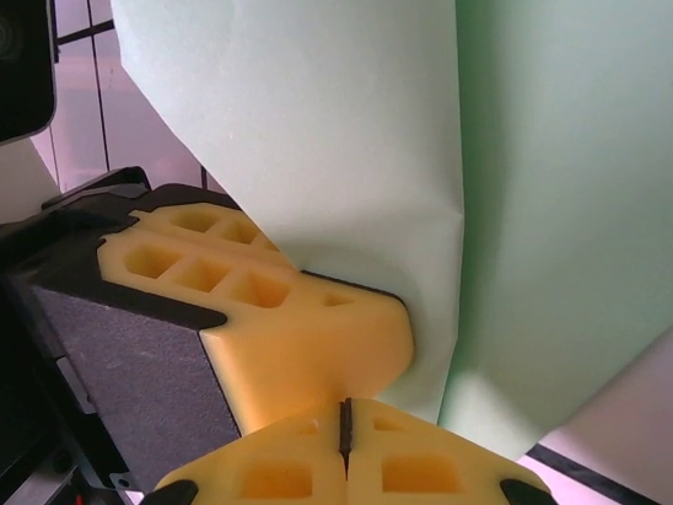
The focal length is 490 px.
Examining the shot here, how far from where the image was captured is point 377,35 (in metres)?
0.078

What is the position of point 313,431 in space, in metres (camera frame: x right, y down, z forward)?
(-0.004, 0.029, 0.078)

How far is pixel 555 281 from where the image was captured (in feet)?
0.286

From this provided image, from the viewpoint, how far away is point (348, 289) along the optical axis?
0.096 m

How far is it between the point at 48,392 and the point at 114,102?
0.523 feet

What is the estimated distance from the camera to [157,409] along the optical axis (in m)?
0.091

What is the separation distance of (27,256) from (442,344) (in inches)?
3.59

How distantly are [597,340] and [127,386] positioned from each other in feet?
0.280

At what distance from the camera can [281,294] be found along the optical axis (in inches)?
3.82

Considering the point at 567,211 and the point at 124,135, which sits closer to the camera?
the point at 567,211

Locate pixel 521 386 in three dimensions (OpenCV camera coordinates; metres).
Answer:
(0.037, 0.027, 0.096)

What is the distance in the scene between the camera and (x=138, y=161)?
8.49 inches

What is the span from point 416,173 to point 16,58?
88 millimetres

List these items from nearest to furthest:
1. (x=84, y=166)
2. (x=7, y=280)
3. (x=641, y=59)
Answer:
1. (x=641, y=59)
2. (x=7, y=280)
3. (x=84, y=166)

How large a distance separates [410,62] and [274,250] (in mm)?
49

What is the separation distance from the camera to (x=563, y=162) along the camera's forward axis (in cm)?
8.2

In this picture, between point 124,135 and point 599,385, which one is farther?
point 124,135

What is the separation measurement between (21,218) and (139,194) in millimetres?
28

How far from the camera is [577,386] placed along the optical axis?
8.8cm

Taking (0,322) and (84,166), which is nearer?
(0,322)

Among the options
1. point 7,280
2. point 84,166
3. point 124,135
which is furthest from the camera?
point 84,166

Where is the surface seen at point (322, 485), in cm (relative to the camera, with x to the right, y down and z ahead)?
(-0.2, 3.0, 6.3)

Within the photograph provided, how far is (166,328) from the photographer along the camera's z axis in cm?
8.0
